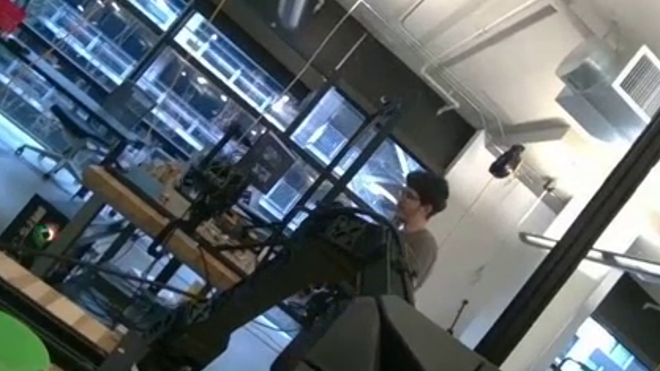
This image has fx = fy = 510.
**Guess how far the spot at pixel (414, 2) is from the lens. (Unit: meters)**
4.057 m

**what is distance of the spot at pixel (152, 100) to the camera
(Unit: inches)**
167.9 in

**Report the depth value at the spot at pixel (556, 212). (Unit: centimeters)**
472.8 cm

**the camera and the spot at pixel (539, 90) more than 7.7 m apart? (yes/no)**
no

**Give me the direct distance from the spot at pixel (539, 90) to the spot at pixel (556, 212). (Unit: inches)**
57.5 in

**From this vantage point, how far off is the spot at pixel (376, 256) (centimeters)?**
46.7 cm

